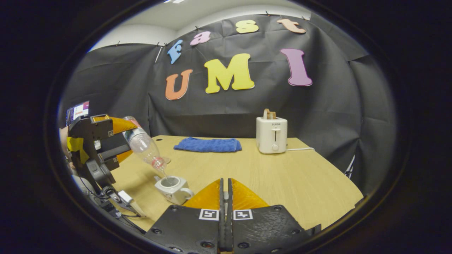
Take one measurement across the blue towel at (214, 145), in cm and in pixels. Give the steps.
Real size ≈ 35.0 cm
Edges: (178, 144), (241, 146)
Apparent size = √((241 - 178)² + (146 - 144)²) = 63 px
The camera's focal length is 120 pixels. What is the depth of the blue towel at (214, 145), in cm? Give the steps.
Distance from the camera = focal length × real size / apparent size = 120 × 35.0 / 63 = 66.7 cm
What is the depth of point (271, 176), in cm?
31.5
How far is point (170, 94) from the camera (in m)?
1.027
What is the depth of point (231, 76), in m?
0.710
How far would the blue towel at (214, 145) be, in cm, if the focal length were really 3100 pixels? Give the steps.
Distance from the camera = focal length × real size / apparent size = 3100 × 35.0 / 63 = 1722.2 cm
